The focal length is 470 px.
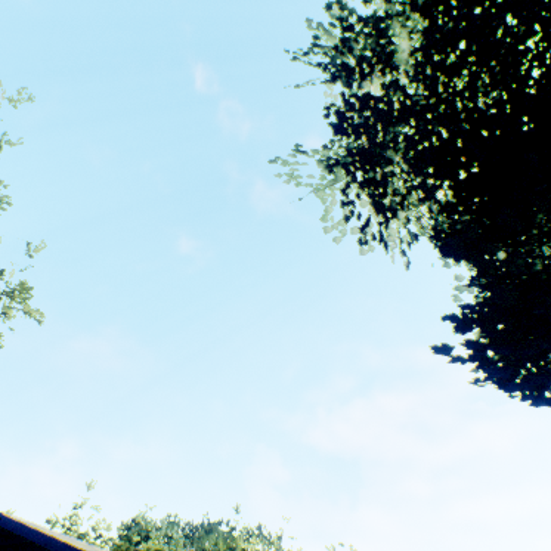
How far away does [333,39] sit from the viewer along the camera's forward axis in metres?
18.8

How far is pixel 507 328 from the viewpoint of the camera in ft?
37.9

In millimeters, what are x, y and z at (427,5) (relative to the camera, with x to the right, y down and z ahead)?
(3381, -6294, 11774)

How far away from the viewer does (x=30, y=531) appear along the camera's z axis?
25.2 ft

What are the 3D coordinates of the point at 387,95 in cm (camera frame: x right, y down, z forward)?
(282, -480, 1327)

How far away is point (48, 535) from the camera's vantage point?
24.6 ft

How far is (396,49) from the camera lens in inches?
729

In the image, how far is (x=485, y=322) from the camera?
38.3ft

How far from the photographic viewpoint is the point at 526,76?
1505cm

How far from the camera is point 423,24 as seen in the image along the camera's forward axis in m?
17.2

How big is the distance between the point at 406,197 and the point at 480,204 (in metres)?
2.00

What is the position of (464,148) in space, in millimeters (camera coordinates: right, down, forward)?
(4986, -3481, 14004)

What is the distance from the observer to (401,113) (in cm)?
1307
